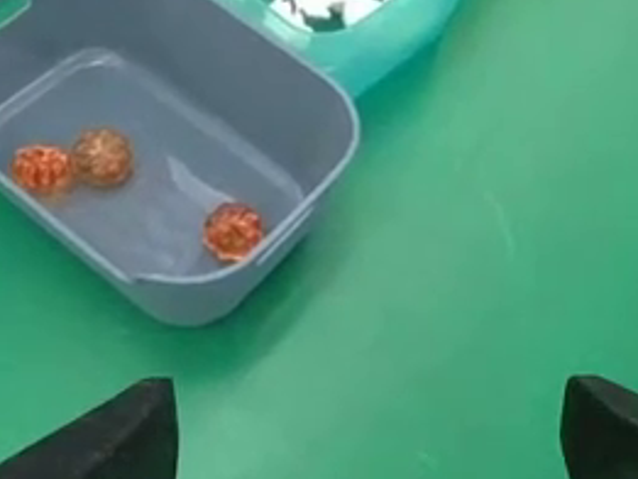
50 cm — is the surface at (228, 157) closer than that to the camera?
Yep
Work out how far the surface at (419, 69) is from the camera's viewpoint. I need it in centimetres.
Around 39.3 cm.
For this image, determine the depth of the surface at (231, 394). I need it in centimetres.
Looks like 29.5 cm.
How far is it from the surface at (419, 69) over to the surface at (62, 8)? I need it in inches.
About 6.6 in, straight-line.
